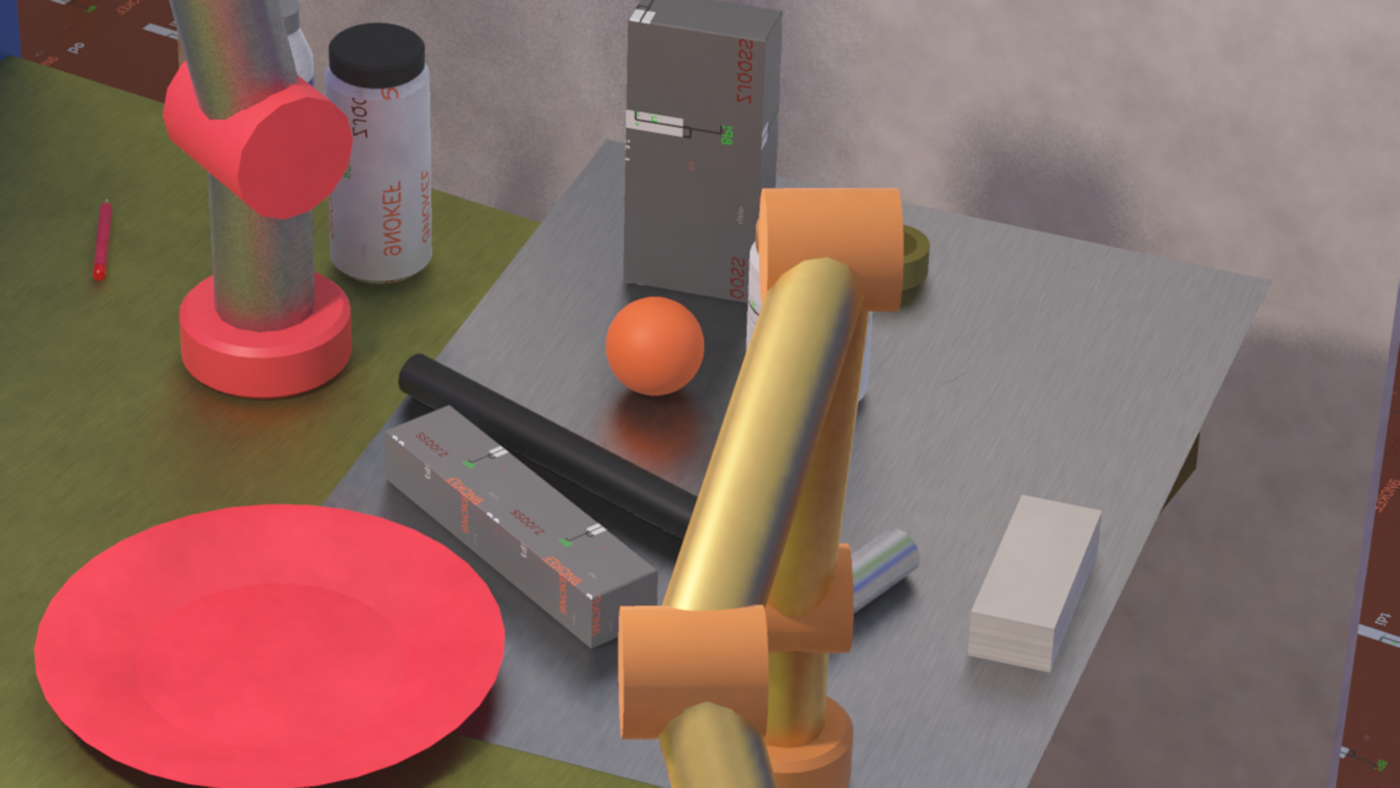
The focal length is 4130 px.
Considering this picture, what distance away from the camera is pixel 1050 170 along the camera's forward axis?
273.3 centimetres

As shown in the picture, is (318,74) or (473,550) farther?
(318,74)

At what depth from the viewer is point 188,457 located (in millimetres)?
2328

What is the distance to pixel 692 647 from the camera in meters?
1.666

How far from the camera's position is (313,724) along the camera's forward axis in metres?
2.125

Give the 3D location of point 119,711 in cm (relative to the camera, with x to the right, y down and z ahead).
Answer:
(-29.8, 16.3, 212.0)

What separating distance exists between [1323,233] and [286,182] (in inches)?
28.30

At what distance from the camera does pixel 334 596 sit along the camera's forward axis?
7.271 feet

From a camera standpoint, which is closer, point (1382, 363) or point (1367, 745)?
point (1382, 363)

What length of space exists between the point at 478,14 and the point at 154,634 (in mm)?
836

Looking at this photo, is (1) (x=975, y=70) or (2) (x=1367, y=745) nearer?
(1) (x=975, y=70)

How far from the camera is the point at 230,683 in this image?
2152 mm

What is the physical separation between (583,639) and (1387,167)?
69.9 cm

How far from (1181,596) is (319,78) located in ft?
2.399

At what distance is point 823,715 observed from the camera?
6.814 feet

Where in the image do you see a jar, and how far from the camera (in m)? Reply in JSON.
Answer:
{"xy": [381, 153], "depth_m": 2.425}

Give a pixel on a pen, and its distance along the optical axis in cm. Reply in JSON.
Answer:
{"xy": [102, 241], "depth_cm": 250.0}

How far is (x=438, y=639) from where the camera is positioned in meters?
2.178

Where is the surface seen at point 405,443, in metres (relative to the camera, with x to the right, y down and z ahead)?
(-0.163, 0.027, 2.284)
